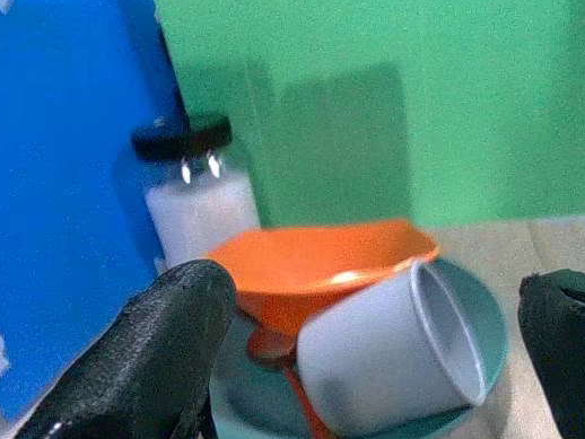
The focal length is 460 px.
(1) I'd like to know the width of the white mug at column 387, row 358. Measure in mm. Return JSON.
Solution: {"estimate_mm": 70}
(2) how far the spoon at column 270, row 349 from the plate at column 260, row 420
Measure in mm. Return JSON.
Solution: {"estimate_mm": 53}
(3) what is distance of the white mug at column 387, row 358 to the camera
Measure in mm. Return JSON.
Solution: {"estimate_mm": 218}
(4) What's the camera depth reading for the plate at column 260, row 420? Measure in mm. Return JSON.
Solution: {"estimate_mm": 274}
